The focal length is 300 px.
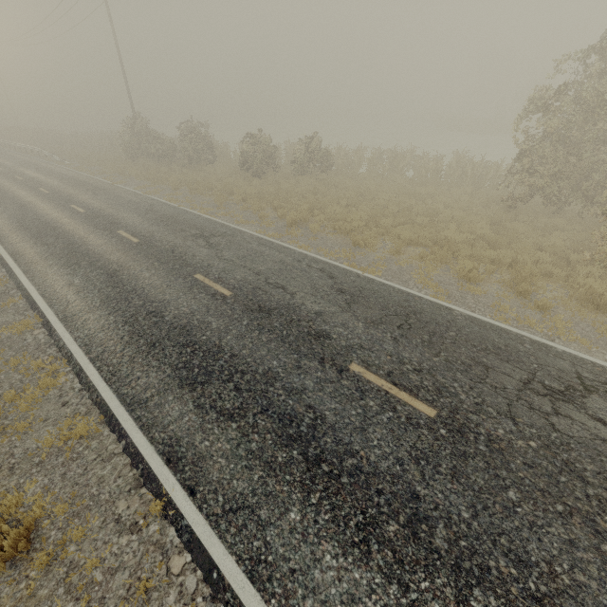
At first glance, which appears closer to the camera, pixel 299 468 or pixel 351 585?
pixel 351 585

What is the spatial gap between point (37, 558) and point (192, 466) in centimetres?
205

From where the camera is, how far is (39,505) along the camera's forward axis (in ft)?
14.6

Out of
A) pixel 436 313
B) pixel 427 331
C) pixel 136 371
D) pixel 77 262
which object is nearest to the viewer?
pixel 136 371

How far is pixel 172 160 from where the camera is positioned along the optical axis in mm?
25562

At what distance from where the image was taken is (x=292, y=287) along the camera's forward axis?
879 cm

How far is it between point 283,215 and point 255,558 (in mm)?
13049

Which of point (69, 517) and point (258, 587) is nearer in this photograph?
point (258, 587)

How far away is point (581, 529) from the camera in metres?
3.85

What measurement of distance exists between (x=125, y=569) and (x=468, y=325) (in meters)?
7.69

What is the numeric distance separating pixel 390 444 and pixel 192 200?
16.7 m

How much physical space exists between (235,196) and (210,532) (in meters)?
15.3

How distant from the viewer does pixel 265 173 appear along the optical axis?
21.0 metres

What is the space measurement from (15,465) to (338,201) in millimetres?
16015

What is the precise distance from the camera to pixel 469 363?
20.5 ft

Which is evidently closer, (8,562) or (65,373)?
(8,562)

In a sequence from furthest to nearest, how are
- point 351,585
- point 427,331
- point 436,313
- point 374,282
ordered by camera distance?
1. point 374,282
2. point 436,313
3. point 427,331
4. point 351,585

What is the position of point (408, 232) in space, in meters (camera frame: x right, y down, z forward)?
(4.01, -2.70, 11.60)

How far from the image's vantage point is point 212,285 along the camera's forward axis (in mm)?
8922

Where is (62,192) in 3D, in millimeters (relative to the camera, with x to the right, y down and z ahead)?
(-14502, -6695, 18234)

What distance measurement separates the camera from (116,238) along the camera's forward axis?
1207 centimetres

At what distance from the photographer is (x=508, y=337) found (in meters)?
7.00

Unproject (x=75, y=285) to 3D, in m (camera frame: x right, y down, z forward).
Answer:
(-6.96, -0.56, 9.26)
